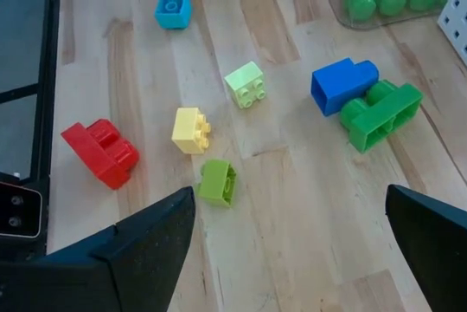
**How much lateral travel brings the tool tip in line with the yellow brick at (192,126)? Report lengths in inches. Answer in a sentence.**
The side offset from the fingertips to the yellow brick at (192,126) works out to 3.1 inches to the left.

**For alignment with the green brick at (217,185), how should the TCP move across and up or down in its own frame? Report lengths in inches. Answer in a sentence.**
Aligning the claw with the green brick at (217,185) in the end effector's frame takes 2.1 inches to the left and 1.8 inches down.

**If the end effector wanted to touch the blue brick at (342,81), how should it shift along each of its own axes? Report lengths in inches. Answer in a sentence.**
In the gripper's frame, the offset from the fingertips to the blue brick at (342,81) is 2.1 inches to the right, 1.1 inches up and 6.3 inches forward.

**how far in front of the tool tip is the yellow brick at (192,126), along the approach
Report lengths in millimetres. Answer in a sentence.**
The axial distance from the jaws to the yellow brick at (192,126) is 141 millimetres.

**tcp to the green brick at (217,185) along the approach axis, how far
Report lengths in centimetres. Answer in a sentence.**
The remaining forward travel before the fingers are even with the green brick at (217,185) is 10.2 centimetres.

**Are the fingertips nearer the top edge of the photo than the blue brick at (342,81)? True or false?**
False.

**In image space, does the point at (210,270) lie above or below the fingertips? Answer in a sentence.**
The point at (210,270) appears below the fingertips in the frame.

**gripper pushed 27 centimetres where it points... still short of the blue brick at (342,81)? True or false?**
false

